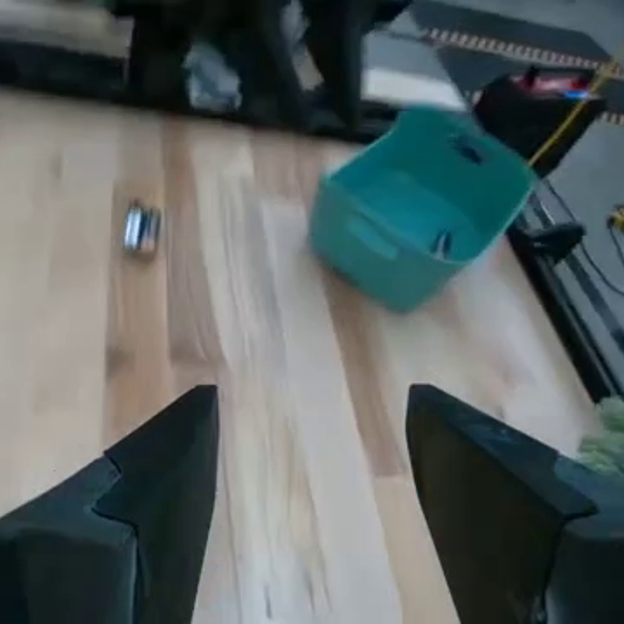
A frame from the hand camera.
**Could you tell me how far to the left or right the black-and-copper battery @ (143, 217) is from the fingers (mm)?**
left by 103 millimetres

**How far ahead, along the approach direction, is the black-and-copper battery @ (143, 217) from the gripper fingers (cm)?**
35.0 centimetres

